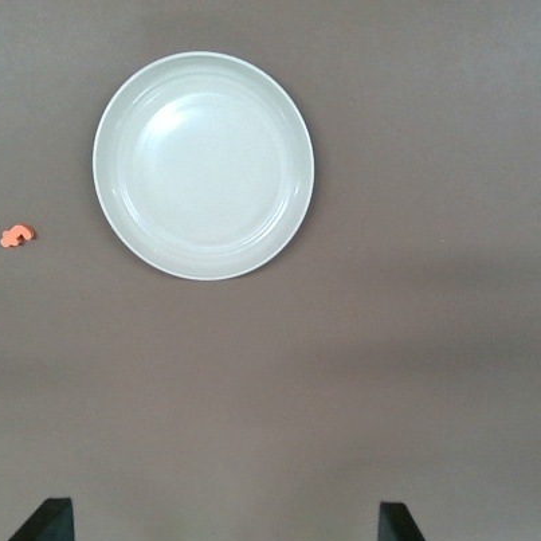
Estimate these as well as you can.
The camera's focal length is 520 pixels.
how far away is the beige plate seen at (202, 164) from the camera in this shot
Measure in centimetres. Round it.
48

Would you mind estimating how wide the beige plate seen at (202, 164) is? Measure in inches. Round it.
8

